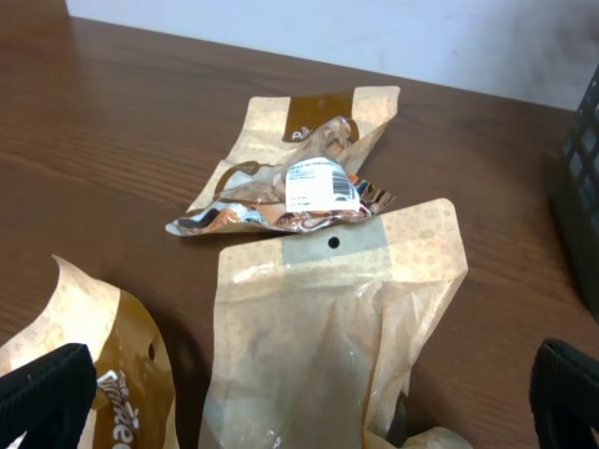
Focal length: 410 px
(1) How long would a straight line from the surface at x=313, y=166 to the surface at x=34, y=363 be? Use inches. Round it. Tell me briefly.
Solution: Approximately 9 inches.
(2) The surface at x=45, y=114 is how far from the camera? Use inches. Round it. Tell me briefly.
Solution: Close to 16 inches.
(3) What's the camera depth reading for the surface at x=434, y=53? Use inches. Round it. Tell me briefly.
Solution: Its depth is about 21 inches.
(4) I want to know how far the surface at x=63, y=275 is from the camera. Use inches. Round it. Tell me briefly.
Solution: Approximately 8 inches.
